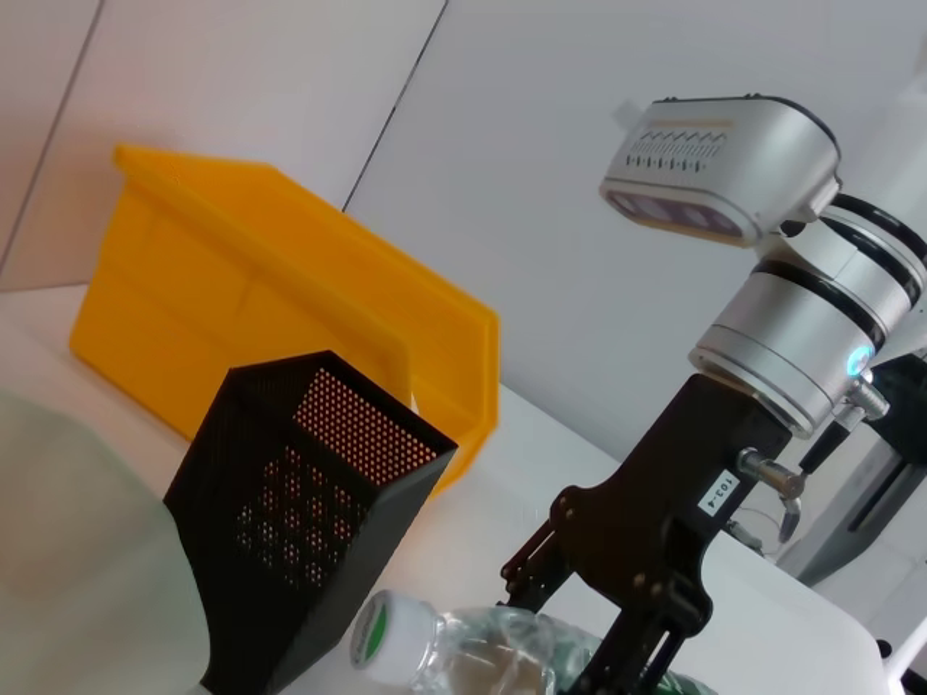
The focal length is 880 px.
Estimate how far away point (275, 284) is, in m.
0.424
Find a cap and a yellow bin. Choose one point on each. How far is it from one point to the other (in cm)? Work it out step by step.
Cap: pixel (391, 652), depth ≈ 34.2 cm
Yellow bin: pixel (229, 268), depth ≈ 43.2 cm
Difference in the image plane ≈ 17.9 cm
Depth difference = 43.2 − 34.2 = 9.0 cm
Distance = √(difference in the image plane² + depth difference²) = √(17.9² + 9.0²) = 20.0 cm
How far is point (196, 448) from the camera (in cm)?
31.8
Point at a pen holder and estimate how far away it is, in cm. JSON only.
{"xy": [307, 474], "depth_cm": 30.4}
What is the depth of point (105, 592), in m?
0.304
